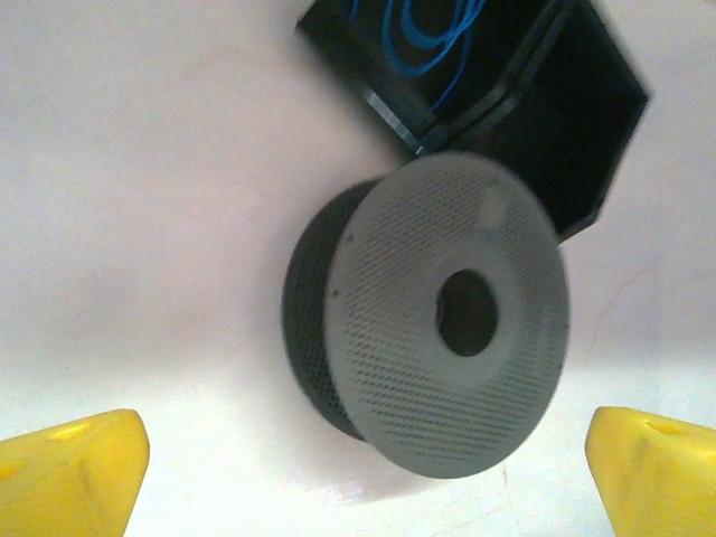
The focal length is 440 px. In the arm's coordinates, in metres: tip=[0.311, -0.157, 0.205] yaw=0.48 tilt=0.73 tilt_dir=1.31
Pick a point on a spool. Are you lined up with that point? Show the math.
Spool: pixel (414, 369)
Spot straight below the gripper: (196, 348)
Gap right in the picture ≈ 0.108 m
Gap up in the picture ≈ -0.013 m
Picture right, in the arm's axes = (cos(yaw), sin(yaw)) = (cos(0.48), sin(0.48)) = (0.887, 0.462)
Picture up, in the arm's axes = (-sin(yaw), cos(yaw)) = (-0.462, 0.887)
Move = gap right × picture right + gap up × picture up = 0.108 × (0.887, 0.462) + (-0.013) × (-0.462, 0.887) = (0.102, 0.038) m
Target = tip + move = (0.311, -0.157) + (0.102, 0.038) = (0.413, -0.119) m
Distance to move = √(0.102² + 0.038²) = 0.109 m
Lined up (within 0.02 m)? 0.109 ≥ 0.02, so no
